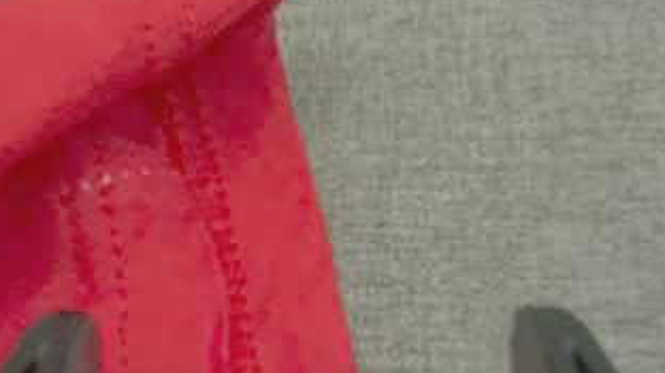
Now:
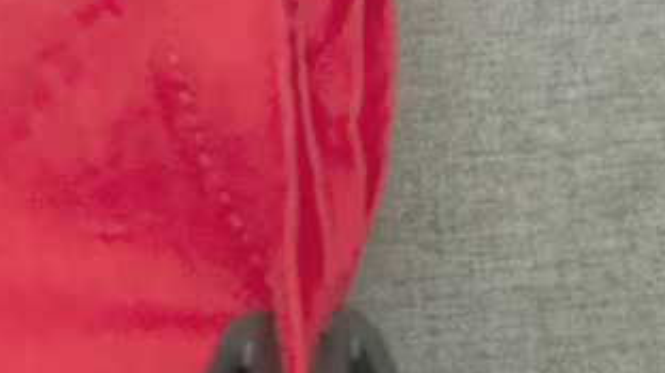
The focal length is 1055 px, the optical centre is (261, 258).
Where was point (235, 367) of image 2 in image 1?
on the gripper
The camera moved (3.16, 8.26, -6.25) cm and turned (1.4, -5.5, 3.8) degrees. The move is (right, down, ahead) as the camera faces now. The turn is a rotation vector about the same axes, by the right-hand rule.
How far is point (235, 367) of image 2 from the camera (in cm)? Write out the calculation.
In image 1: it moves with the camera, so can't triangulate
Depth ≈ 9.9 cm
